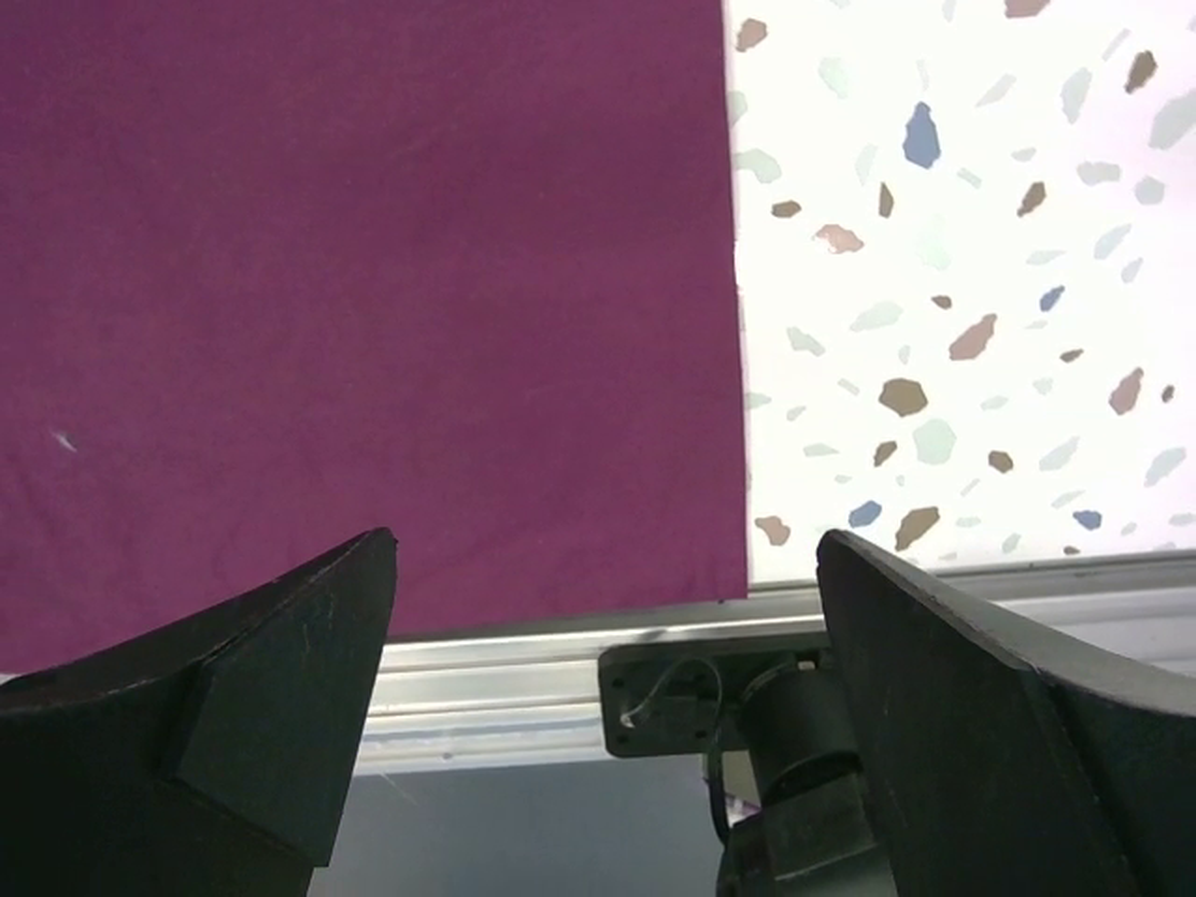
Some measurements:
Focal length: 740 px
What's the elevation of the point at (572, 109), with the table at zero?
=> It's 0.0 centimetres up.
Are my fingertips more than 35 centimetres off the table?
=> Nope
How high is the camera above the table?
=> The camera is at 27.4 centimetres.
